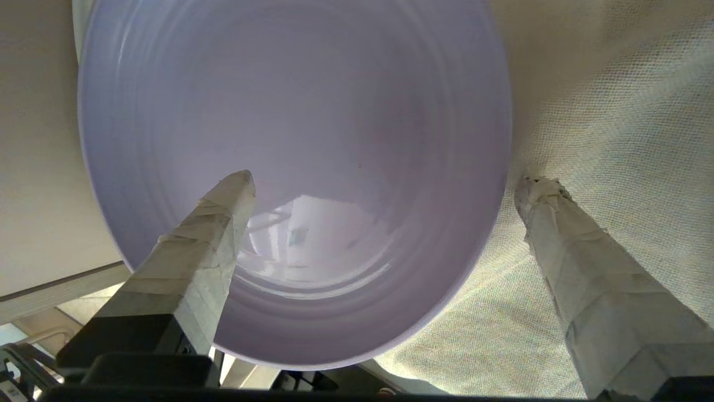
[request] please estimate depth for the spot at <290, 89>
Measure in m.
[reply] 0.143 metres
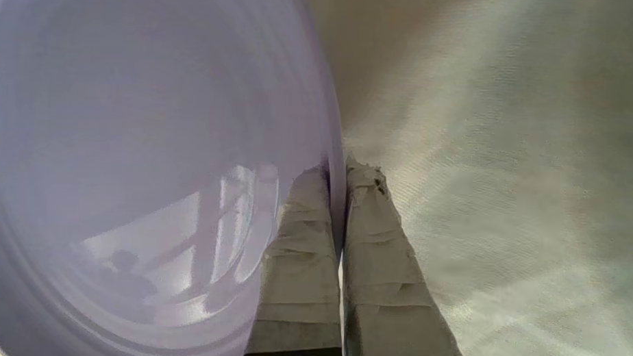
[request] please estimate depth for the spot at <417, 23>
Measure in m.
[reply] 0.122 metres
